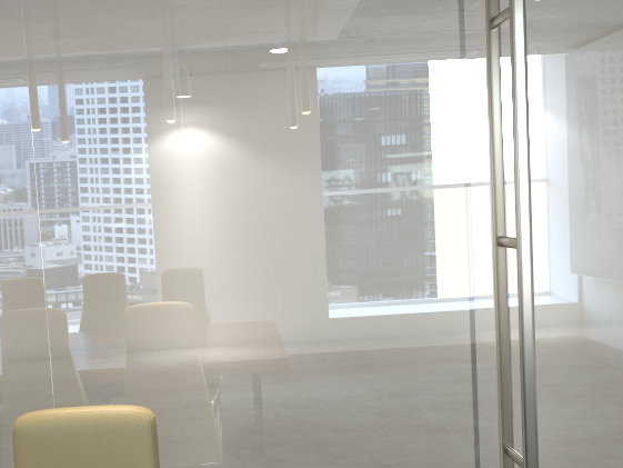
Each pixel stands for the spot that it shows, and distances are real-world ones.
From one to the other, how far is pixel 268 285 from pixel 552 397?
1458 mm

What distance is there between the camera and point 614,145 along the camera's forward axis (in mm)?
4745

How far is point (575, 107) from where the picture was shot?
472 cm

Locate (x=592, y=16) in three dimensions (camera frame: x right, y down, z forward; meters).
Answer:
(1.27, -0.98, 4.72)

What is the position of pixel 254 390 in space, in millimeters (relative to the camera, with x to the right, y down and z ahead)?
(-266, 737, 4598)

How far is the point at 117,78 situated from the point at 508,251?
198 centimetres

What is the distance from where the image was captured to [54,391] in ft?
14.8

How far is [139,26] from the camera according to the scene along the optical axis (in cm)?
451

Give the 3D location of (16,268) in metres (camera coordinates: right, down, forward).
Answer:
(-1.37, 0.16, 4.49)

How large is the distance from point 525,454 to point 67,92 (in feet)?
8.73

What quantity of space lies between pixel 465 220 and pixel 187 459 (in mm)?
1719

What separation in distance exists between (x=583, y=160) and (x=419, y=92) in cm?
83

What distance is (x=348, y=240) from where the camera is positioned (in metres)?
4.62

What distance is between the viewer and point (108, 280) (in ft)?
14.8

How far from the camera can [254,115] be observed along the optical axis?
457 cm

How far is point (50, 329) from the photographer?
4508 mm

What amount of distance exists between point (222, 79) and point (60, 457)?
2.21 metres

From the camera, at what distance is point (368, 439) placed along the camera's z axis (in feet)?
15.3
